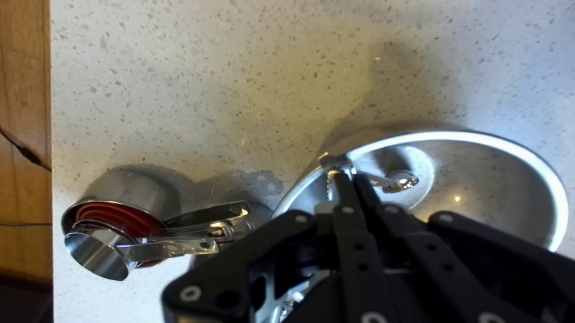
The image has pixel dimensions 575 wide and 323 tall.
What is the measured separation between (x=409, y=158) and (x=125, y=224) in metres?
0.232

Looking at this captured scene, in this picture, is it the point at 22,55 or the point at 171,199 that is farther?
the point at 22,55

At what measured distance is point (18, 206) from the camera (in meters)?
1.610

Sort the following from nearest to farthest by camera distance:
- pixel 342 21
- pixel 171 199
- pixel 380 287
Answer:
pixel 380 287 < pixel 342 21 < pixel 171 199

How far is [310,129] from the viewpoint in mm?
260

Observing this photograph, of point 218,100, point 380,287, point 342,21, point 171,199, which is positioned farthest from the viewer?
point 171,199

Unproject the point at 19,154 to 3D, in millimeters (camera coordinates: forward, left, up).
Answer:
(1426, 1171, 34)

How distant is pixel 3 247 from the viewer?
1.796 meters

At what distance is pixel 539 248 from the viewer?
105 mm

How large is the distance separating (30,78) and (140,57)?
1338 millimetres

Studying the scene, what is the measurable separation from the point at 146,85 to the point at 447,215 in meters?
0.214

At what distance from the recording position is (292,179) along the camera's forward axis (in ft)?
0.950

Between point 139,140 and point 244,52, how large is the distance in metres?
0.116

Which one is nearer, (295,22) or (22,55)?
(295,22)

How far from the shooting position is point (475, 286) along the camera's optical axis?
8.0 centimetres

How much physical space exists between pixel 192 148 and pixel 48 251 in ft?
6.717

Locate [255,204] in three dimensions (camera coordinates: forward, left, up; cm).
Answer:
(30.4, 3.2, -3.9)

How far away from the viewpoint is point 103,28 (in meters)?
0.216

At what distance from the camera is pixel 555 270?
0.095 metres

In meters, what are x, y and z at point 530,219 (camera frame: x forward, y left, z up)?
(0.241, -0.175, -0.041)

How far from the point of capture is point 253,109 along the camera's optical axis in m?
0.249

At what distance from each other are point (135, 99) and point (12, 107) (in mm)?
1437

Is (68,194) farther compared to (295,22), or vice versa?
(68,194)
